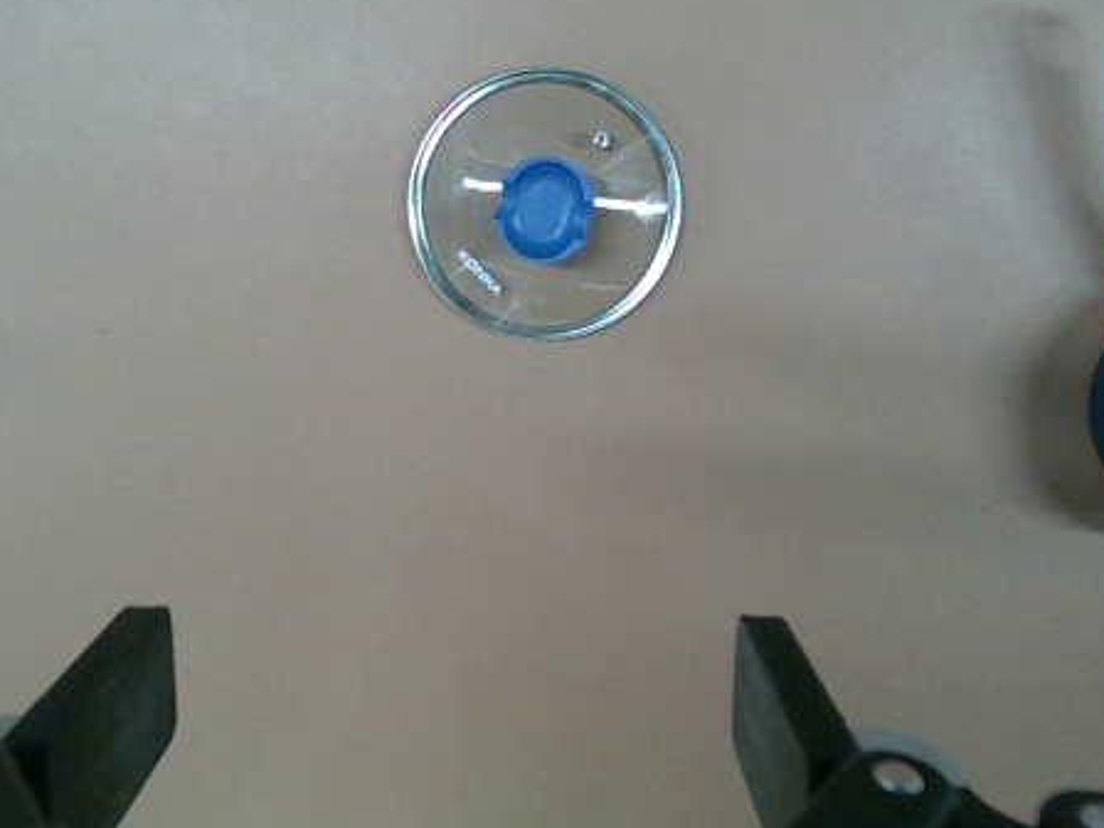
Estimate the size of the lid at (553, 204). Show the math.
Actual size ≈ 17.2 cm
Opposite edges: (410, 204), (681, 204)
Size in pixels = 681 - 410 = 271 px
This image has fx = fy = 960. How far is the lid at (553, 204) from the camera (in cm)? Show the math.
Depth = focal length · actual size / size in pixels = 960 · 17.2 / 271 = 60.9 cm
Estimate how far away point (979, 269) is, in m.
0.614
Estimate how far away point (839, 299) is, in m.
0.618
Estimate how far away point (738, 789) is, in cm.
66.2
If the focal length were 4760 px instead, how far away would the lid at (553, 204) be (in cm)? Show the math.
Depth = focal length · actual size / size in pixels = 4760 · 17.2 / 271 = 302.1 cm
